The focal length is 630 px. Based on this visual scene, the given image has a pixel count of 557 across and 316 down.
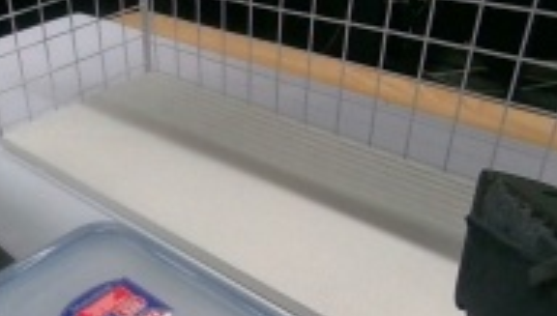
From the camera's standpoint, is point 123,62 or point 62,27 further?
point 62,27

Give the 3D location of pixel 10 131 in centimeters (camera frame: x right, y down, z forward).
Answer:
(-19.8, -2.0, 44.2)

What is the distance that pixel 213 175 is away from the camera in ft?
1.314

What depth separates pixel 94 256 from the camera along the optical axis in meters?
0.269

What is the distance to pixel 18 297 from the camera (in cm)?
24.4

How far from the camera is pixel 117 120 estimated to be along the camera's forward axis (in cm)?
46.2

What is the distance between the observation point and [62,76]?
0.552 metres

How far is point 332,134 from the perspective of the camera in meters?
0.451

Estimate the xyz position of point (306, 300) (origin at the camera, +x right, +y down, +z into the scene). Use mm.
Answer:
(12, 68, 307)

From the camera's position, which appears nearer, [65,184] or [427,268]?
[427,268]

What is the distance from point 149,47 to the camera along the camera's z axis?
1.769 ft

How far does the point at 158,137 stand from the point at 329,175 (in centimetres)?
12.3

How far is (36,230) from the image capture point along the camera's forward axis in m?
0.364

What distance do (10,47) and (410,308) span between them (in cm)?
50.9

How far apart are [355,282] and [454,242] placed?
0.065 metres

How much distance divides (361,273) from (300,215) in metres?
0.055

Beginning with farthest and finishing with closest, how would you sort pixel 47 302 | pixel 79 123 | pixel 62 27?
pixel 62 27, pixel 79 123, pixel 47 302

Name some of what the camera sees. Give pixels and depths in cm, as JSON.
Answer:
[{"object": "red label", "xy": [108, 308], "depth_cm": 24.0}]
